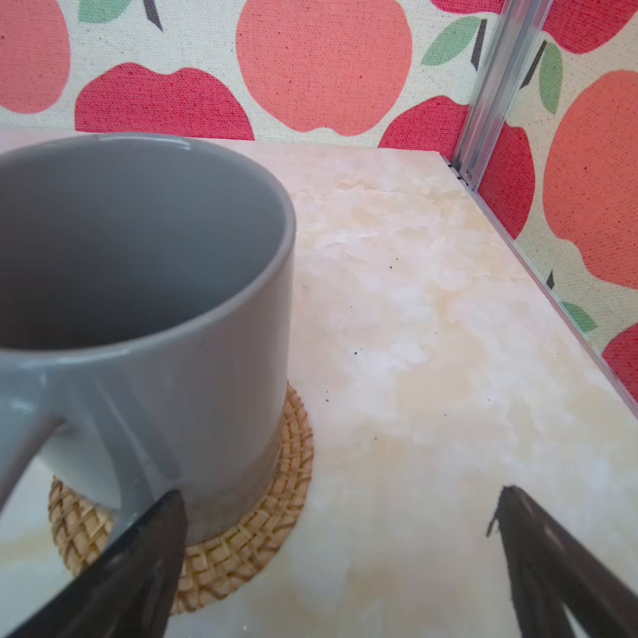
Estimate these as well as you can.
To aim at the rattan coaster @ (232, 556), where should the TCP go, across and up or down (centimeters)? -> 4.0 cm to the left, 5.4 cm down.
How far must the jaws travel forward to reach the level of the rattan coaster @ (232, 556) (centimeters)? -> About 2.0 cm.
